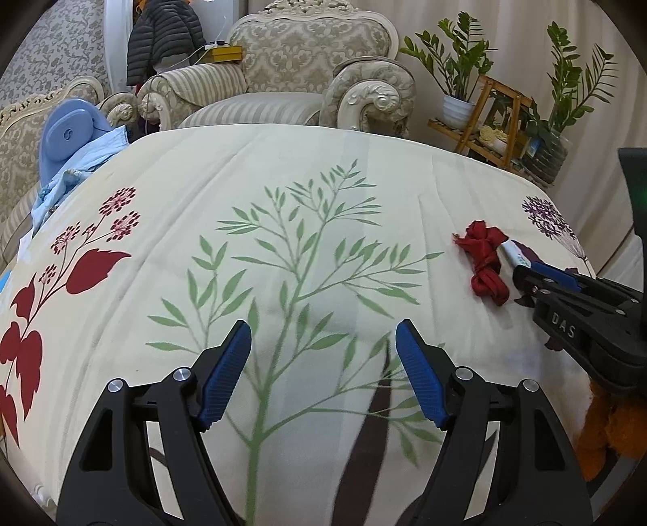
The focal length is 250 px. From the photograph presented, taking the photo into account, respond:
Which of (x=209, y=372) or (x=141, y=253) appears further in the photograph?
(x=141, y=253)

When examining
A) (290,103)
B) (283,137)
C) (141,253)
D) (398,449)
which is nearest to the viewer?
(398,449)

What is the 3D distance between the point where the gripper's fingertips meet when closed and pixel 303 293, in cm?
2.8

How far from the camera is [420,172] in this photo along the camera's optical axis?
261 millimetres

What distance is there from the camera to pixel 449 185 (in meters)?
0.25

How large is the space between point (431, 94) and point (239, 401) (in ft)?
5.12

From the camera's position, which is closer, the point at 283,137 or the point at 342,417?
the point at 342,417

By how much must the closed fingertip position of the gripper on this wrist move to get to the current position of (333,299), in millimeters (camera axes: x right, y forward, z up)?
(6, 19, 12)

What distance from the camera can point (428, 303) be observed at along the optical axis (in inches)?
5.89

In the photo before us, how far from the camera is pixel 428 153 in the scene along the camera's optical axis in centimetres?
30.1

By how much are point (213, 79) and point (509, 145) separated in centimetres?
143.5

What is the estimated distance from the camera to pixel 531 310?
14.5 centimetres

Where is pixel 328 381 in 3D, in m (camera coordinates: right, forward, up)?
(0.002, 0.117, -0.061)

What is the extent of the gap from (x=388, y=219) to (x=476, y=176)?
0.18 metres

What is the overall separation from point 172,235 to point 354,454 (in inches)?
7.88

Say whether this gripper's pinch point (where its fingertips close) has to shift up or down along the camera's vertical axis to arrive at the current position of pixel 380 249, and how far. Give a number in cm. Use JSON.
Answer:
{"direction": "up", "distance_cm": 4.4}

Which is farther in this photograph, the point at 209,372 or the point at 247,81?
the point at 247,81

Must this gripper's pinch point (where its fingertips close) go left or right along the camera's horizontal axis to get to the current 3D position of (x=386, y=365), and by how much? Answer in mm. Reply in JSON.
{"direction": "right", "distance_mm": 34}

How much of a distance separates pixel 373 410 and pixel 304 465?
44mm

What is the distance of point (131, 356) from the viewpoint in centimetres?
11.1

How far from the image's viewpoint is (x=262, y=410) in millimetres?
105

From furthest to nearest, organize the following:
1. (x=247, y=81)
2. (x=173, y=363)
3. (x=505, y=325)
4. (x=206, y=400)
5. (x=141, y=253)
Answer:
1. (x=247, y=81)
2. (x=141, y=253)
3. (x=505, y=325)
4. (x=173, y=363)
5. (x=206, y=400)

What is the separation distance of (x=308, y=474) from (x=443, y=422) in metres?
0.07

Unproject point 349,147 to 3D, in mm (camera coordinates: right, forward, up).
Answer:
(31, 292, 143)

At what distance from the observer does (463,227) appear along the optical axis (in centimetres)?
20.3

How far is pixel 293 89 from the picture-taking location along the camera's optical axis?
121.6cm

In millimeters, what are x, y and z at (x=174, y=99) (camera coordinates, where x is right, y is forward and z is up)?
(-707, 834, 761)
